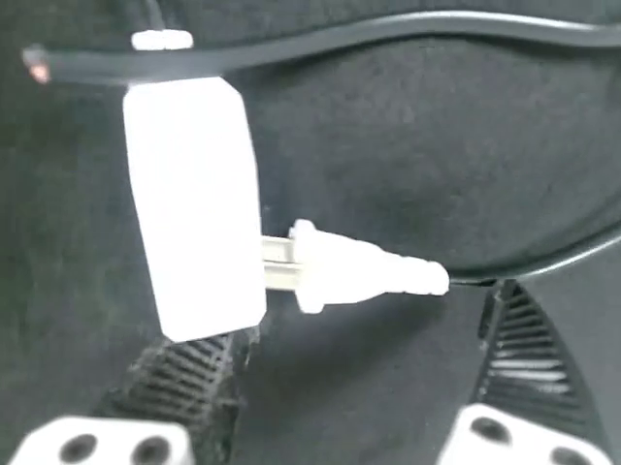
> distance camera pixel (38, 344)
~12.2 centimeters
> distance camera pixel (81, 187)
~10.6 centimeters
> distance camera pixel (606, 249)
~14.3 centimeters
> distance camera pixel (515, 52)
~11.3 centimeters
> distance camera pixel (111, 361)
~12.9 centimeters
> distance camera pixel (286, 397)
~14.7 centimeters
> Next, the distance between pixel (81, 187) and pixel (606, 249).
~15.7 centimeters
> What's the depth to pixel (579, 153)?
~13.0 centimeters
